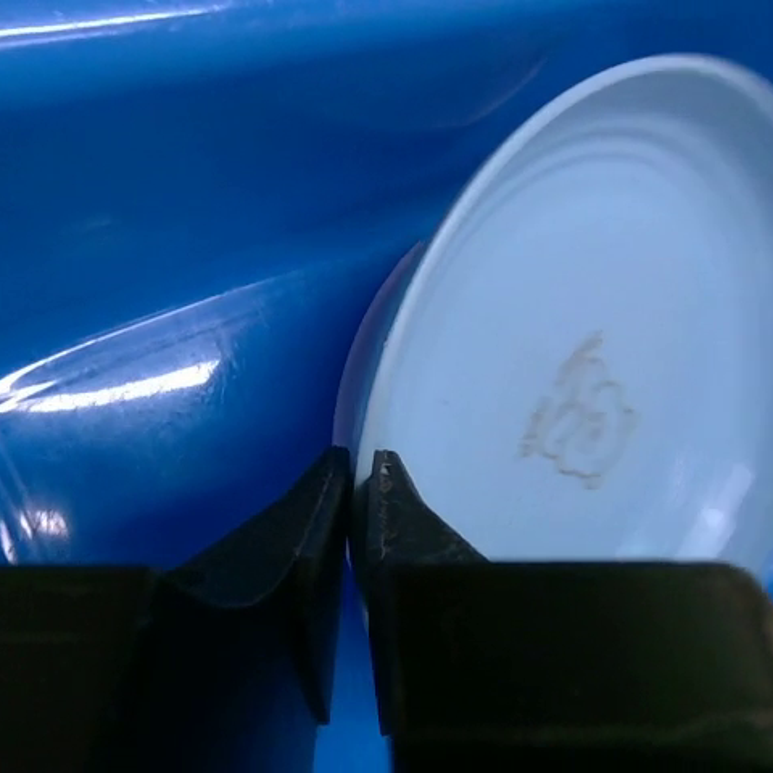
**What is the projected distance from the fingertips to the blue bin @ (121, 210) along the approach direction?
a) 2 centimetres b) 13 centimetres c) 7 centimetres d) 4 centimetres**
d) 4 centimetres

**In this wrist-cam shot, is the tilted light blue plate @ (604, 322) on the left or the right side of the fingers?
a) right b) left**
a) right

**In the left-right direction, how far is the blue bin @ (121, 210) from the fingers?
a) right by 5 centimetres b) left by 5 centimetres**
b) left by 5 centimetres

